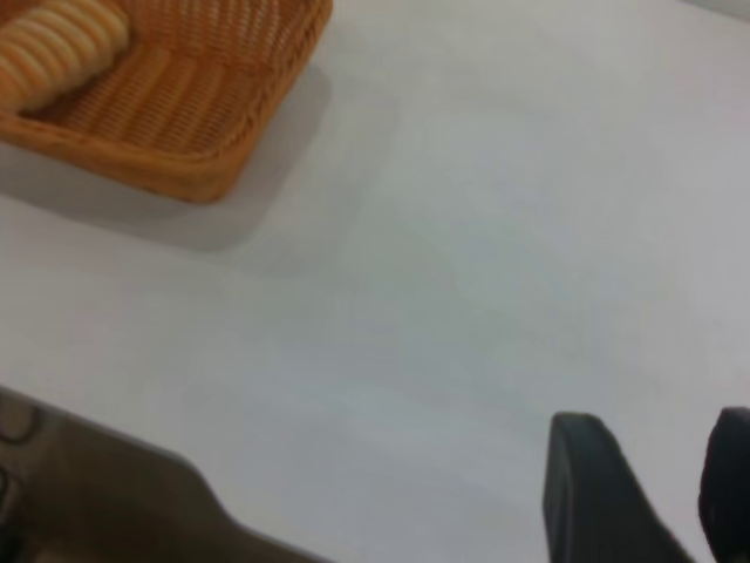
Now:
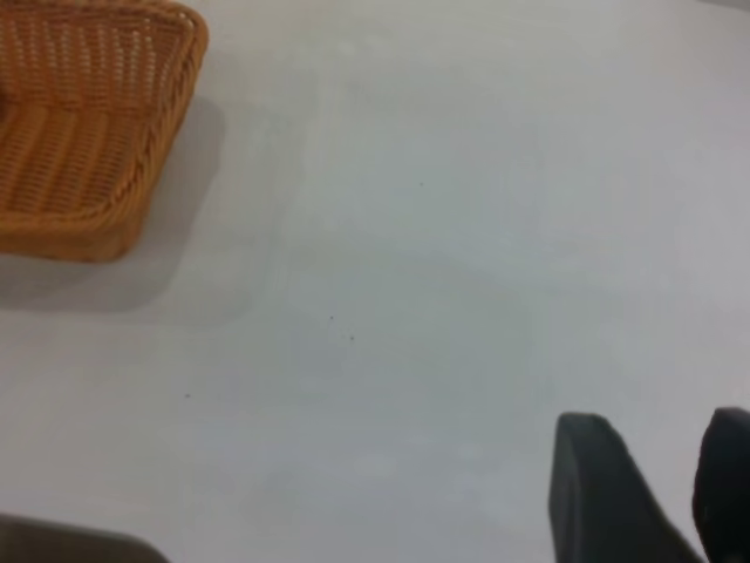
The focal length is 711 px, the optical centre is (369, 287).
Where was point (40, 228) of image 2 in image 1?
[152, 162]
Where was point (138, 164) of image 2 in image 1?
[249, 119]
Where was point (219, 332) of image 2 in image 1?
[291, 288]
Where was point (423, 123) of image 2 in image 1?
[520, 124]
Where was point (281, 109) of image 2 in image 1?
[386, 88]
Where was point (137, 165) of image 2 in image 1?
[247, 120]
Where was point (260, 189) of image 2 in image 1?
[352, 161]
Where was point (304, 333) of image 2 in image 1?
[369, 304]
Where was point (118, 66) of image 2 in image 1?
[243, 23]
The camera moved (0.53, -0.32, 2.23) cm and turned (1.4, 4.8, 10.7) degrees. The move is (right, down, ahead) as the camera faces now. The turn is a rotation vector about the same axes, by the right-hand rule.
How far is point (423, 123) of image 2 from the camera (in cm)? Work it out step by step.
Same point in image 1: (520, 124)
Lens distortion: small
With the camera's turn undone = (520, 124) rotated by (-1.4, -4.8, -10.7) degrees = (428, 125)
Parallax in x = 428 - 423 = 5 px, too small to triangulate
Depth by eye: about 57.8 cm
